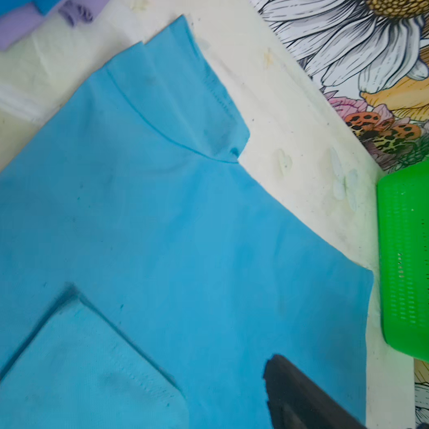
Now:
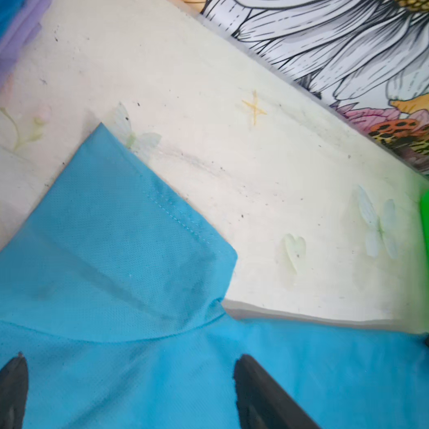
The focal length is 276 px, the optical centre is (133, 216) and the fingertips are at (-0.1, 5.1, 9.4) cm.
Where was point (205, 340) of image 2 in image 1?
[226, 170]
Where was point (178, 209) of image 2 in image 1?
[218, 88]
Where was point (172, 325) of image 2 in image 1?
[208, 151]
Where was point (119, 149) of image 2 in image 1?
[189, 36]
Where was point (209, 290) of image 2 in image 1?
[231, 140]
